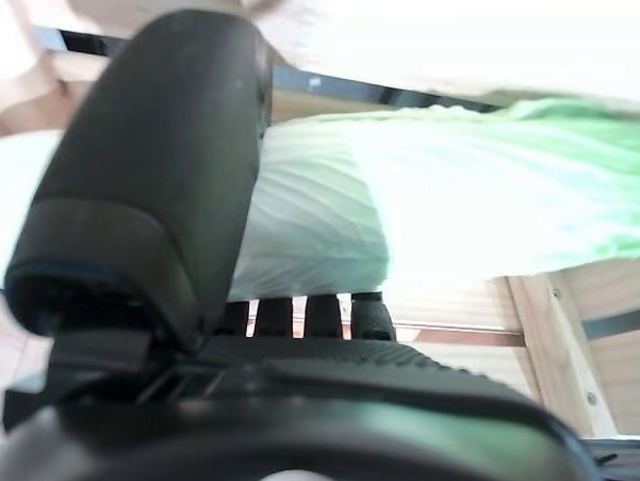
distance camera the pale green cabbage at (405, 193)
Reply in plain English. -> The pale green cabbage at (405, 193) appears at a camera distance of 10.3cm.
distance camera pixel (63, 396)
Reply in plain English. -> Pixel (63, 396) appears at a camera distance of 4.6cm.
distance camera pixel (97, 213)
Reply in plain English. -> Pixel (97, 213) appears at a camera distance of 5.0cm.
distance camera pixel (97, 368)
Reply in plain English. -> Pixel (97, 368) appears at a camera distance of 4.9cm.
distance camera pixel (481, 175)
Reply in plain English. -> Pixel (481, 175) appears at a camera distance of 10.8cm.
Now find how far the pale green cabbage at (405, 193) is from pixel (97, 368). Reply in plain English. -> The estimated distance from the pale green cabbage at (405, 193) to pixel (97, 368) is 8.9cm.
